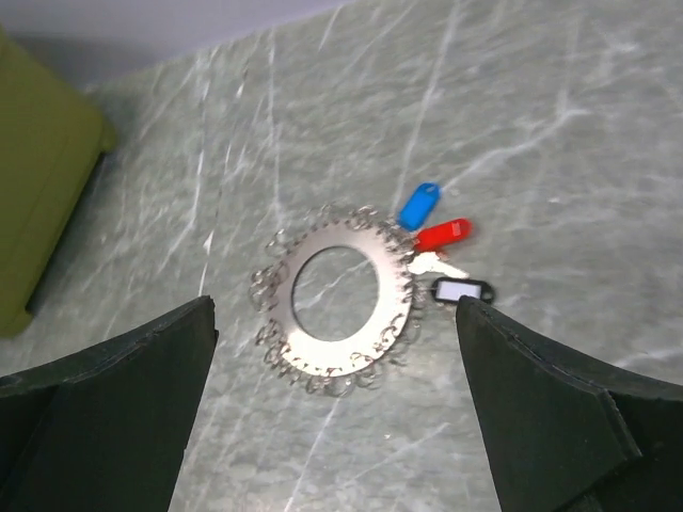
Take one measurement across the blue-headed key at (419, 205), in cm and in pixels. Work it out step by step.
True span ≈ 4.7 cm
Endpoints: (403, 228), (435, 184)
Span in the image = √((435 − 403)² + (228 − 184)²) = 54 px
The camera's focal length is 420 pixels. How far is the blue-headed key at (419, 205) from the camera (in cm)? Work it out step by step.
Distance = focal length × true span / span in the image = 420 × 4.7 / 54 = 36.6 cm
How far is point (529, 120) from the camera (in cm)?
34.6
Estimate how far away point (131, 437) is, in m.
0.09
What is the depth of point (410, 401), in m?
0.31
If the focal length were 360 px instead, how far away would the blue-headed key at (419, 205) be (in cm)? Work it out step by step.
Distance = focal length × true span / span in the image = 360 × 4.7 / 54 = 31.3 cm
